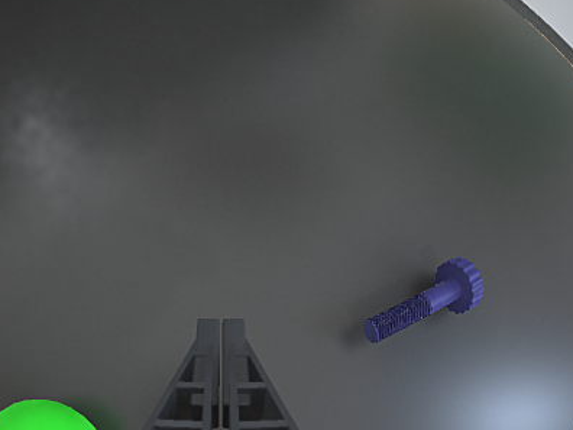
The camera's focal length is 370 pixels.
- Range to pixel [52, 125]? (Unit: cm) Number only.
= 24.1
- distance the bolt at [408, 312] and pixel [427, 375]
(Unit: cm) Number only.
= 5.6
- Depth estimate for pixel [427, 375], please. (Unit: cm) Number only.
= 22.6
- Could you work out the distance between pixel [99, 364] and pixel [521, 359]? (Unit: cm) Number only.
= 31.5
- Q: distance between pixel [52, 125] and pixel [543, 186]? (Unit: cm) Number only.
= 49.1
- In this image, which is closer: pixel [29, 410] or the bolt at [408, 312]?
= pixel [29, 410]
- What's the camera depth reading for pixel [99, 364]? (Unit: cm) Number only.
= 17.9
